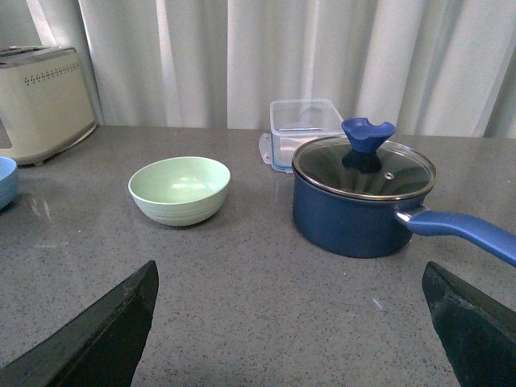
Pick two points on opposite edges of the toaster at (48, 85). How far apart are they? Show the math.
Actual span ≈ 22.1 cm
Opposite edges: (48, 47), (48, 157)
Span in pixels = 157 − 47 = 110 px
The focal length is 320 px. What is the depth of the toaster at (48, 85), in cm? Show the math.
Distance from the camera = focal length × actual span / span in pixels = 320 × 22.1 / 110 = 64.3 cm
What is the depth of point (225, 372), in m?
0.264
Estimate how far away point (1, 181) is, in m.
0.438
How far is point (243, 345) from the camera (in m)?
0.286
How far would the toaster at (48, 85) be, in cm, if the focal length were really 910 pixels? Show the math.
Distance from the camera = focal length × actual span / span in pixels = 910 × 22.1 / 110 = 182.8 cm
